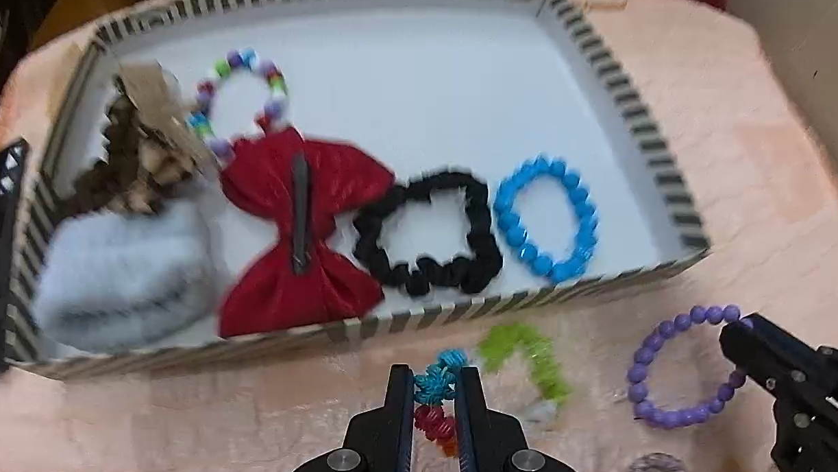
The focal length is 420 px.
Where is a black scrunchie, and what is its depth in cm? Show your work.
Location: (469, 273)
Opposite edges: (355, 255), (490, 226)
Apparent size = √((490 - 355)² + (255 - 226)²) = 138 px
Physical size ≈ 6.1 cm
Depth = focal length · physical size / apparent size = 420 · 6.1 / 138 = 18.6 cm
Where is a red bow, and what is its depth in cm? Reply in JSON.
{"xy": [270, 298], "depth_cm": 15.3}
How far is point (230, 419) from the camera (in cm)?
15.0
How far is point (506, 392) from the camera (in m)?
0.173
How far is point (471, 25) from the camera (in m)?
0.254
